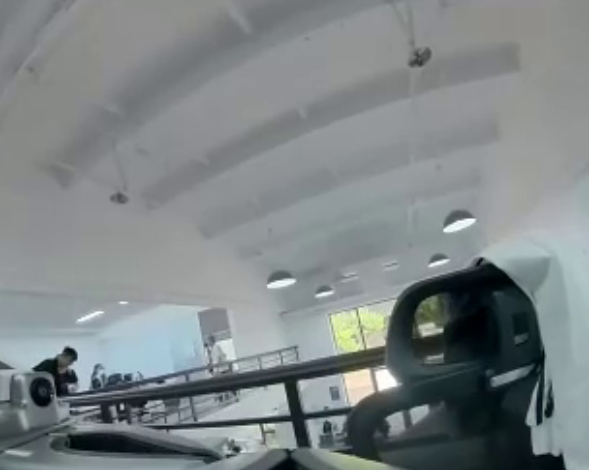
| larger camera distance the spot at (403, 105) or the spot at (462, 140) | The spot at (462, 140) |
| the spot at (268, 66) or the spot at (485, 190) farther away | The spot at (485, 190) |
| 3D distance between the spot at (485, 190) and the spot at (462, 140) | 1.72 m |
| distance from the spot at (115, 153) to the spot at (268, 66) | 1.85 m |
